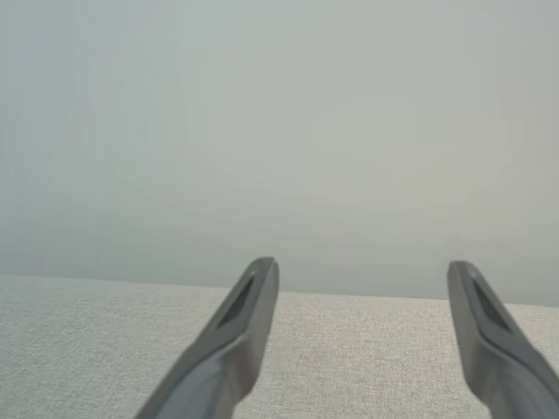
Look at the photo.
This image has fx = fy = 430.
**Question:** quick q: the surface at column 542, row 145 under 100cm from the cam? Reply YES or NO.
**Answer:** YES

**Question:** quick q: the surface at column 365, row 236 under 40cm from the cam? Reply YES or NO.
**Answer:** NO

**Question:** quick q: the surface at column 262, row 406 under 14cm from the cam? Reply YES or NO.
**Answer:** NO

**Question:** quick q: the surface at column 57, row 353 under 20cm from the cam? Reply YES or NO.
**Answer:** NO

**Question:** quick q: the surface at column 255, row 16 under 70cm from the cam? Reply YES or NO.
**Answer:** YES

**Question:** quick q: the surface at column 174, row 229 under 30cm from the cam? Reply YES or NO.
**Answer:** NO

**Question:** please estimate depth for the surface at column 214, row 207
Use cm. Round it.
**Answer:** 67cm

